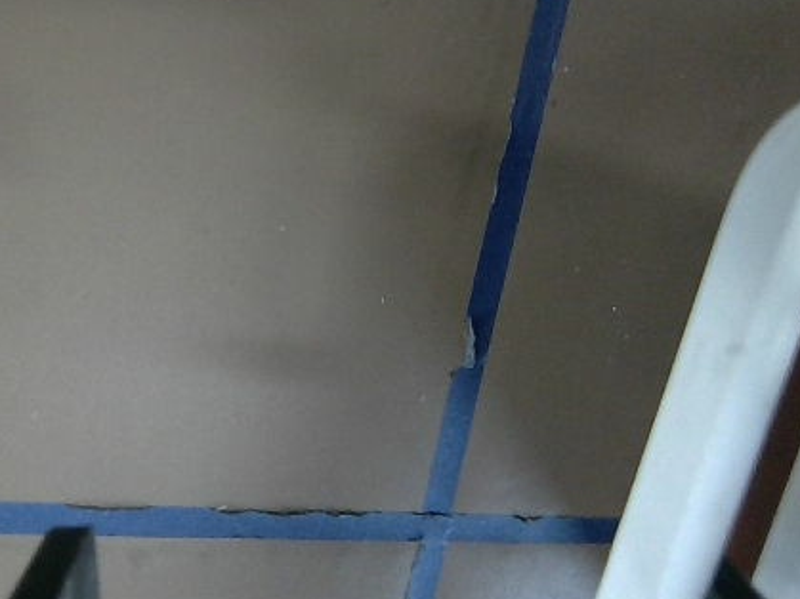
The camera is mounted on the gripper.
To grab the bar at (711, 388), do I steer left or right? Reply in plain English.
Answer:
Right, no doubt.
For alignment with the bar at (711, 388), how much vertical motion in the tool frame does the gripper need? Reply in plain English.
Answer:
38 mm up.
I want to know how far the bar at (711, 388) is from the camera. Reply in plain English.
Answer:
I'd say 123 mm.
